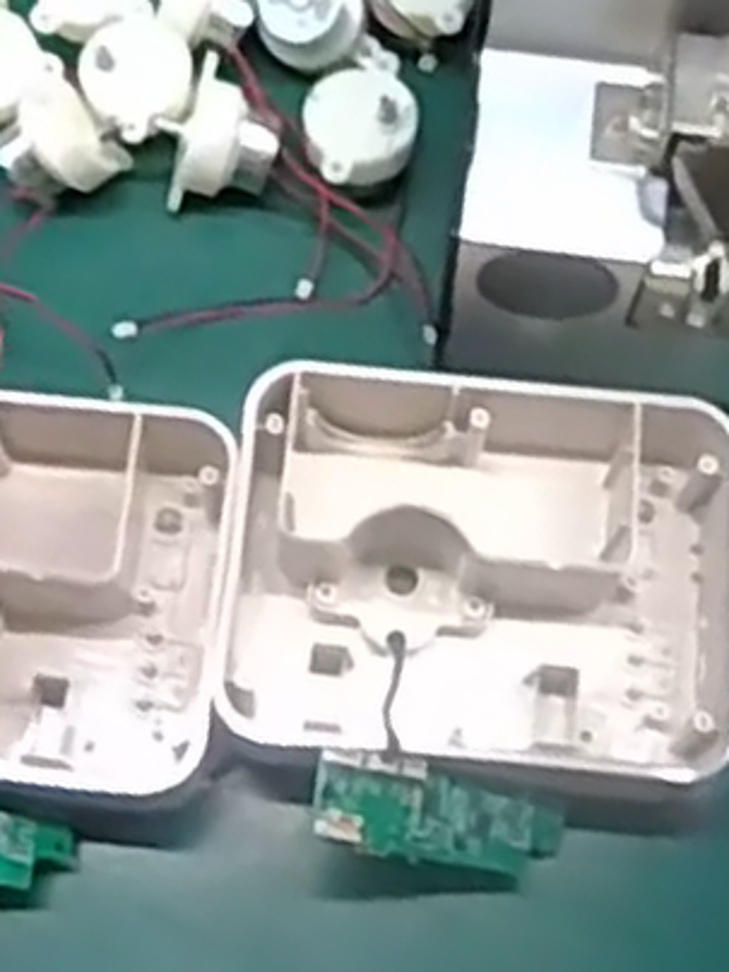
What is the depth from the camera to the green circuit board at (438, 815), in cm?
39.9
